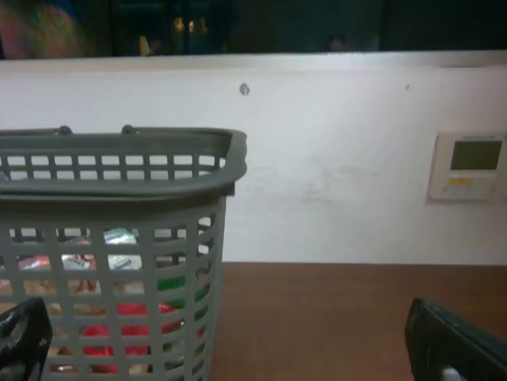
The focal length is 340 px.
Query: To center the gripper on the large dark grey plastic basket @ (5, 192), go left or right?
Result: Left.
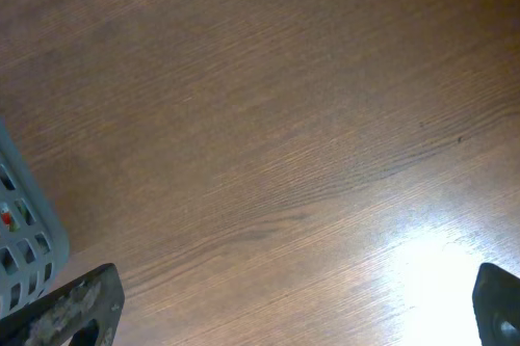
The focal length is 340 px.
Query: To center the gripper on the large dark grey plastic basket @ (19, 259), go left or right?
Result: Left.
